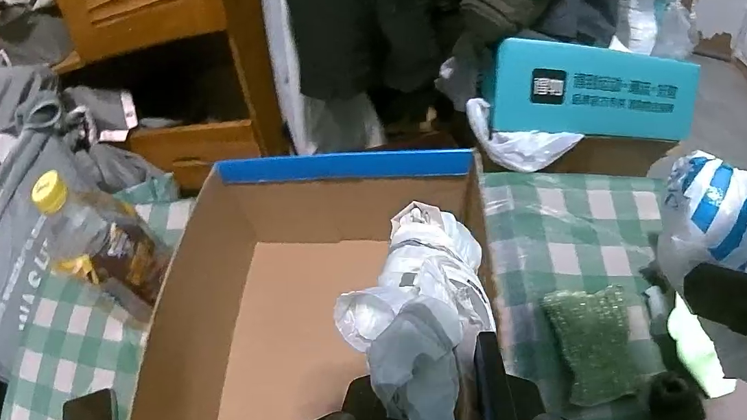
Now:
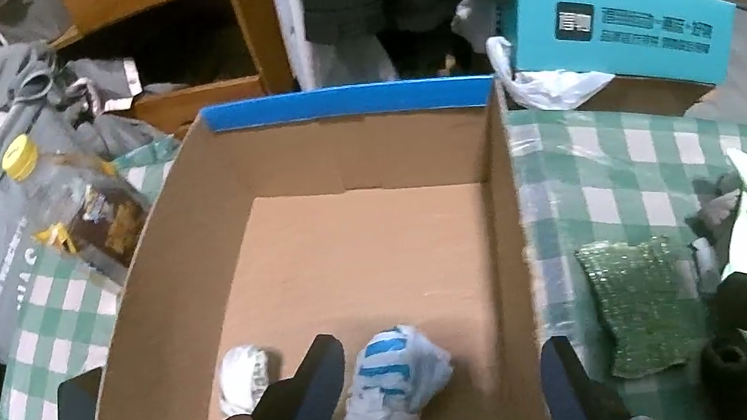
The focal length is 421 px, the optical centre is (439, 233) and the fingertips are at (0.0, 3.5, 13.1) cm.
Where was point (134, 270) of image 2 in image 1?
[160, 303]
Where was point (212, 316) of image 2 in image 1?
[220, 347]
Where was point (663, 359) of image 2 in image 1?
[615, 391]
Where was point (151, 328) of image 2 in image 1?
[172, 355]
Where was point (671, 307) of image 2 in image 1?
[622, 346]
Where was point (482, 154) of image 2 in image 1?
[460, 216]
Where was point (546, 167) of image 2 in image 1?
[516, 225]
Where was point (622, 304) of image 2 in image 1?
[578, 344]
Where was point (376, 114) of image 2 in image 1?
[370, 178]
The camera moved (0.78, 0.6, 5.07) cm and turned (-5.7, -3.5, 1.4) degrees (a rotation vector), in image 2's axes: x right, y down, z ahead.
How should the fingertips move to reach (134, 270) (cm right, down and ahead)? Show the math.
Match in image 1: (160, 303)
Lens distortion: too large to triangulate
Estimated depth ≈ 20.4 cm
Right of the camera ≈ -18.3 cm
Down from the camera ≈ 2.2 cm
From the fingertips = (right, down, depth) - fingertips = (-18.3, 2.2, 20.4) - (0.0, 3.5, 13.1) = (-18.3, -1.3, 7.3) cm
Between the fingers? no
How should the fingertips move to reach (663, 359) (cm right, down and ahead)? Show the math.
Match in image 1: (615, 391)
Lens distortion: too large to triangulate
Estimated depth ≈ 25.4 cm
Right of the camera ≈ 15.6 cm
Down from the camera ≈ 8.8 cm
From the fingertips = (right, down, depth) - fingertips = (15.6, 8.8, 25.4) - (0.0, 3.5, 13.1) = (15.6, 5.3, 12.3) cm
Between the fingers? no
